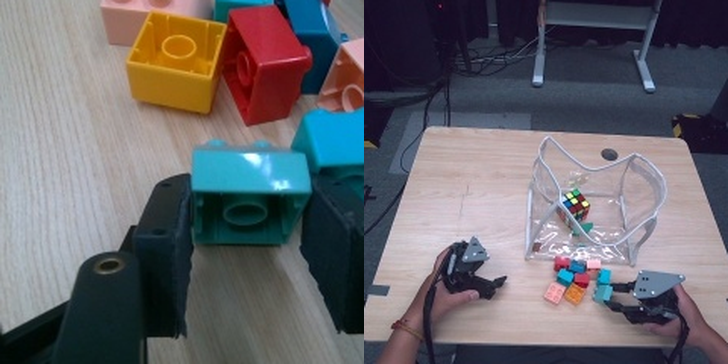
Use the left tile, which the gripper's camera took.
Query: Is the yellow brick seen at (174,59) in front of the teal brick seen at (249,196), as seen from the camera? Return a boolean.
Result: False
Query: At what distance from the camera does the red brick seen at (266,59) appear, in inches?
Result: Around 4.7 inches.
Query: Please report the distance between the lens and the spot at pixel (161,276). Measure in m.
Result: 0.072 metres or so.
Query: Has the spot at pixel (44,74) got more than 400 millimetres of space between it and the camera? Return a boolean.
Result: False
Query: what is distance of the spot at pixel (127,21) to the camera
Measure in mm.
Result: Roughly 157 millimetres.
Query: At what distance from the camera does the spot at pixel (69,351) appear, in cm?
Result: It's about 5.1 centimetres away.
